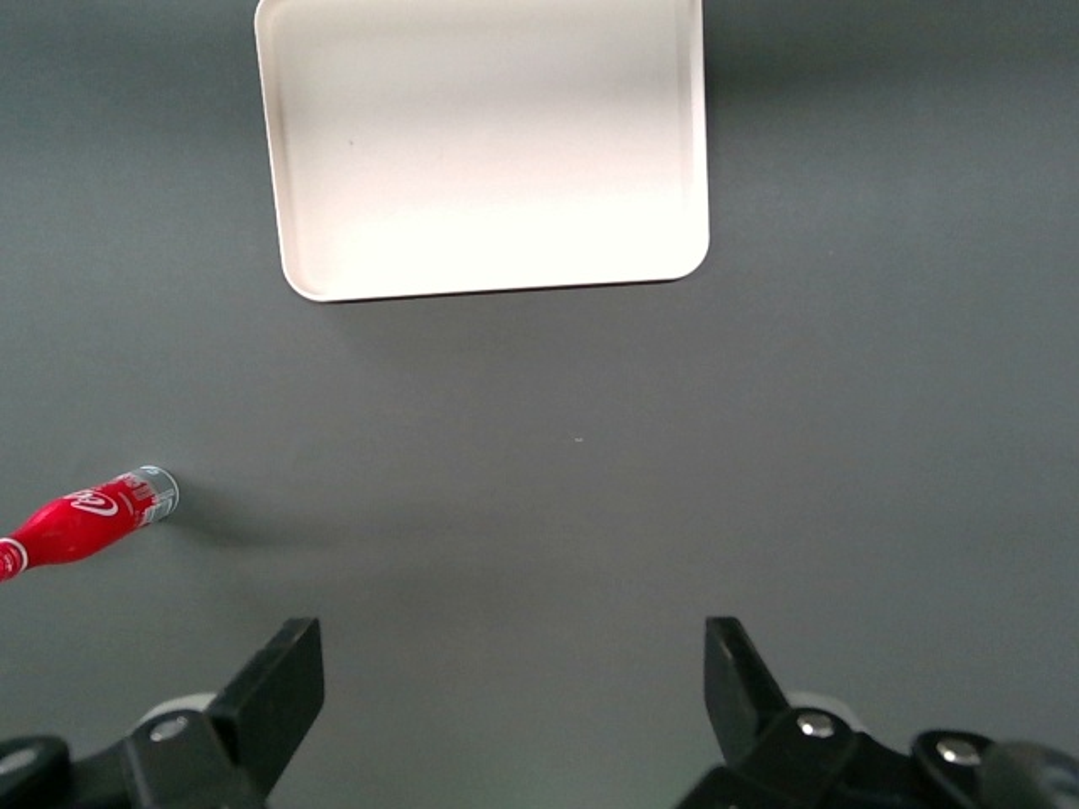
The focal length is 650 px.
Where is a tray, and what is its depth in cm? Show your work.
Pixel: (481, 152)
Opposite edges: (268, 151), (705, 139)
Span in the image = √((705 − 268)² + (151 − 139)²) = 437 px
Actual span ≈ 38.4 cm
Depth = focal length × actual span / span in the image = 650 × 38.4 / 437 = 57.1 cm
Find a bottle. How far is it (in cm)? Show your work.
Pixel: (93, 519)
Opposite edges: (74, 493), (96, 552)
Span in the image = √((96 − 74)² + (552 − 493)²) = 63 px
Actual span ≈ 5.1 cm
Depth = focal length × actual span / span in the image = 650 × 5.1 / 63 = 52.6 cm
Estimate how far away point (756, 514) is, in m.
0.613
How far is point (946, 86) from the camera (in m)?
0.564
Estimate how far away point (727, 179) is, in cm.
57.5
